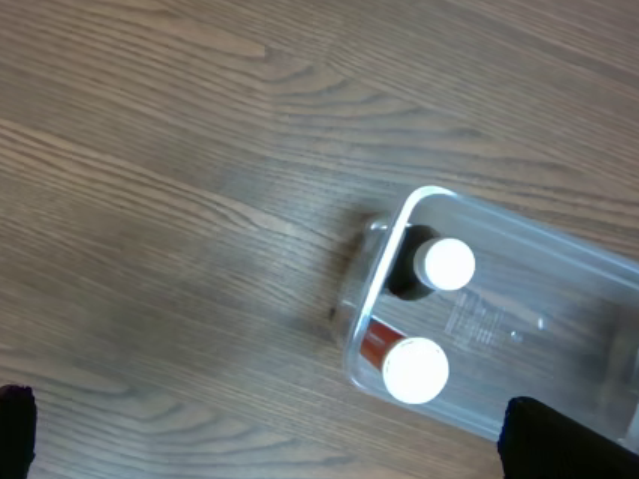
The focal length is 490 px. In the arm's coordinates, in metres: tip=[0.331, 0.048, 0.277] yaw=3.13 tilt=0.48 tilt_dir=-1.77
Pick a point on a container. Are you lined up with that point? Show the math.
Container: pixel (570, 329)
Spot straight below the gripper: (229, 289)
Error right in the picture ≈ 0.283 m
Error up in the picture ≈ -0.033 m
Picture right, in the arm's axes = (cos(yaw), sin(yaw)) = (cos(3.13), sin(3.13)) = (-1.000, 0.012)
Picture up, in the arm's axes = (-sin(yaw), cos(yaw)) = (-0.012, -1.000)
Move = error right × picture right + error up × picture up = 0.283 × (-1.000, 0.012) + (-0.033) × (-0.012, -1.000) = (-0.283, 0.036) m
New position = tip + move = (0.331, 0.048) + (-0.283, 0.036) = (0.048, 0.084) m
Length of the move = √((-0.283)² + 0.036²) = 0.285 m
Lined up (within 0.02 m)? 0.285 ≥ 0.02, so no
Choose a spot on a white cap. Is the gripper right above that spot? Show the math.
White cap: pixel (417, 361)
Spot straight below the gripper: (229, 289)
Error right in the picture ≈ 0.092 m
Error up in the picture ≈ -0.024 m
Picture right, in the arm's axes = (cos(yaw), sin(yaw)) = (cos(3.13), sin(3.13)) = (-1.000, 0.012)
Picture up, in the arm's axes = (-sin(yaw), cos(yaw)) = (-0.012, -1.000)
Move = error right × picture right + error up × picture up = 0.092 × (-1.000, 0.012) + (-0.024) × (-0.012, -1.000) = (-0.092, 0.025) m
New position = tip + move = (0.331, 0.048) + (-0.092, 0.025) = (0.239, 0.073) m
Length of the move = √((-0.092)² + 0.025²) = 0.095 m
Lined up (within 0.02 m)? 0.095 ≥ 0.02, so no
